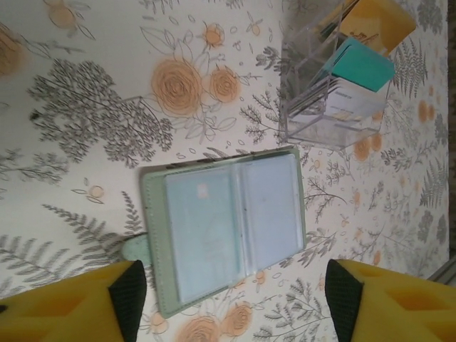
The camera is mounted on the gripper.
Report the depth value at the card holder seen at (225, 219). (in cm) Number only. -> 22.7
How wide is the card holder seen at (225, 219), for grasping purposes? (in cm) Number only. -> 10.0
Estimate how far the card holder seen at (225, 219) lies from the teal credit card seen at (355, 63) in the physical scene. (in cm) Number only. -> 17.2
